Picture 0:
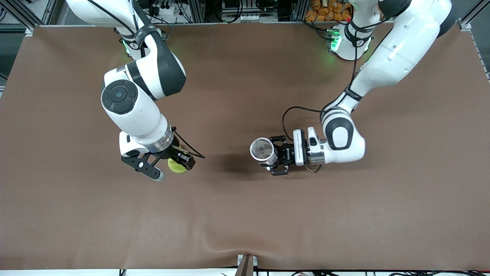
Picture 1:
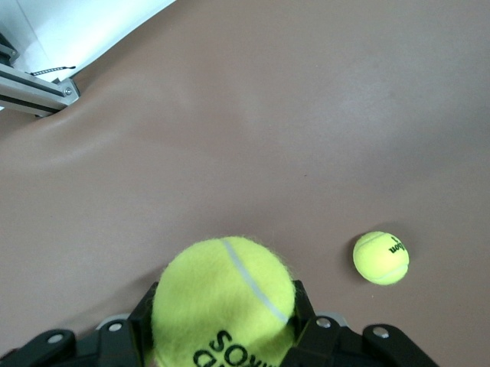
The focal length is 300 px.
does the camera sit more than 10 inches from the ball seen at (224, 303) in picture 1 no
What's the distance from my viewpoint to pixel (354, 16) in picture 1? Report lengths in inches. roughly 16.2 inches
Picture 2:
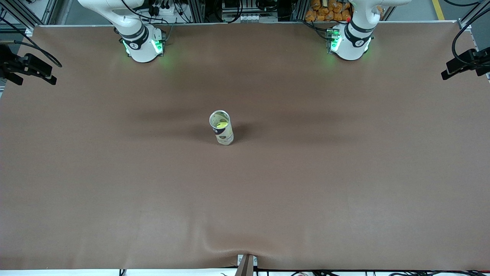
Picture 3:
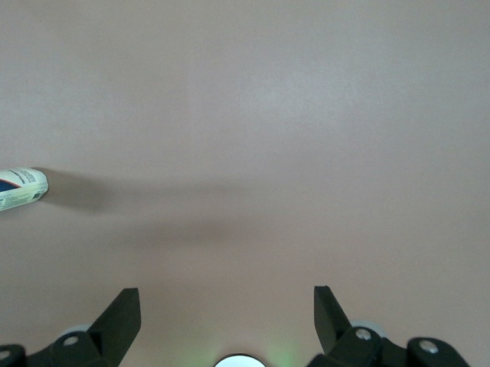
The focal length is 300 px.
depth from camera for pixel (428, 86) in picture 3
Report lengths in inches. roughly 22.7 inches
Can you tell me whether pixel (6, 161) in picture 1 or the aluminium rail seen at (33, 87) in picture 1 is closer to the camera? the aluminium rail seen at (33, 87) in picture 1
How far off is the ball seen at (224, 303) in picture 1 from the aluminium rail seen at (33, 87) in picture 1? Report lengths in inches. roughly 17.1 inches
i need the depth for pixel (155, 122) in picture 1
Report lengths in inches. roughly 17.9 inches
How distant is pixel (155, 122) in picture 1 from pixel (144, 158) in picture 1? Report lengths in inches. roughly 2.3 inches
